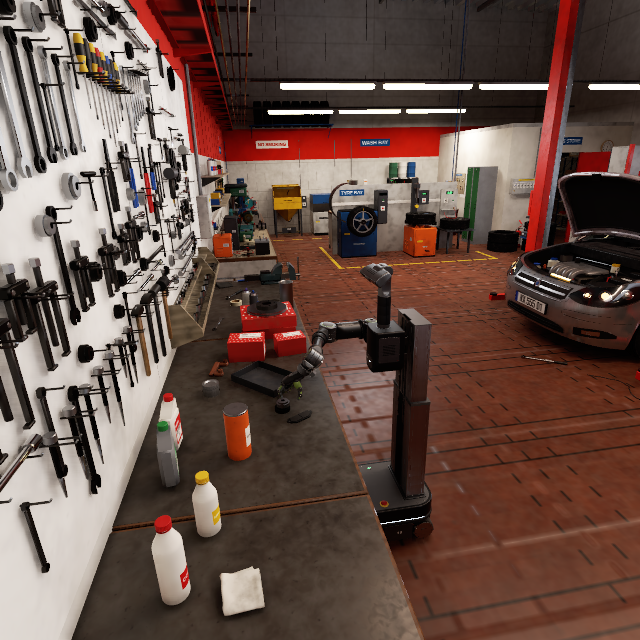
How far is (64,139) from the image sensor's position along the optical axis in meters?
1.15

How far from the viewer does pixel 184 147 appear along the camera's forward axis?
314.8cm

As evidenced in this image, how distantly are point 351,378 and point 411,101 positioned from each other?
10877 mm

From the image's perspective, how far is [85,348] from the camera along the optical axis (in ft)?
3.70

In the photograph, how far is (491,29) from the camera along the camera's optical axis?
39.242 feet

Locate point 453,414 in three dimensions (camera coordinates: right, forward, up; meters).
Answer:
(1.088, 3.477, -0.770)

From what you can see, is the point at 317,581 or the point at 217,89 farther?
the point at 217,89

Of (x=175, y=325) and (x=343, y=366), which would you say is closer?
(x=175, y=325)

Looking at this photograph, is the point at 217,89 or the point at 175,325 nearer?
the point at 175,325

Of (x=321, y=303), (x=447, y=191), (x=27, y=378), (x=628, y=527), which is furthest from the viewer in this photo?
(x=447, y=191)

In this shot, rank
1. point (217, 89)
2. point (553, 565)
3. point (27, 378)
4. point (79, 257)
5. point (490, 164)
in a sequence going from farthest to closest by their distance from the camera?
point (490, 164) > point (217, 89) > point (553, 565) > point (79, 257) > point (27, 378)

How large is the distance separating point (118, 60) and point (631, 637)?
10.687ft

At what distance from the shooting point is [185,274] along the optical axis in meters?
3.07

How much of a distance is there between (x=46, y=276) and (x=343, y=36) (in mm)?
12887

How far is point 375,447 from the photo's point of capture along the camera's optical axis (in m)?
3.10

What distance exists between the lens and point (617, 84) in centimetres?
760.1

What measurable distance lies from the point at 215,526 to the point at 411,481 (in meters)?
1.29

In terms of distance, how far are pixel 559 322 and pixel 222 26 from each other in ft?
36.40

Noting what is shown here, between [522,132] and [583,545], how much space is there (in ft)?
30.71

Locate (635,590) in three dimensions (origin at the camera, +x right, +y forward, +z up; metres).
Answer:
(1.501, 2.030, -1.287)

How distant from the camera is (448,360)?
4.42 meters

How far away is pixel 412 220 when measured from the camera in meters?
9.05

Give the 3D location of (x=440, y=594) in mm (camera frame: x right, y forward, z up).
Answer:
(575, 2035, -1309)
